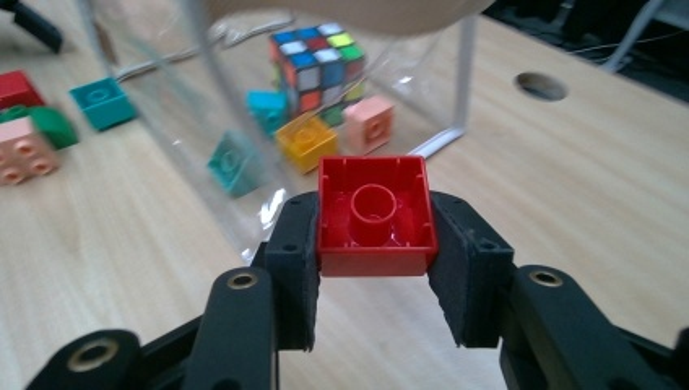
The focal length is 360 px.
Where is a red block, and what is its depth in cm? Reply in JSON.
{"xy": [376, 241], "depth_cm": 9.3}
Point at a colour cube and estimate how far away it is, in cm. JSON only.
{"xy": [317, 54], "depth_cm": 24.9}
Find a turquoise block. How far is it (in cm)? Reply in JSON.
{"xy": [99, 96], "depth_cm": 27.2}
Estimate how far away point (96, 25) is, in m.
0.27
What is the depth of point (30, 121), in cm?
23.1
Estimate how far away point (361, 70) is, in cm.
26.3
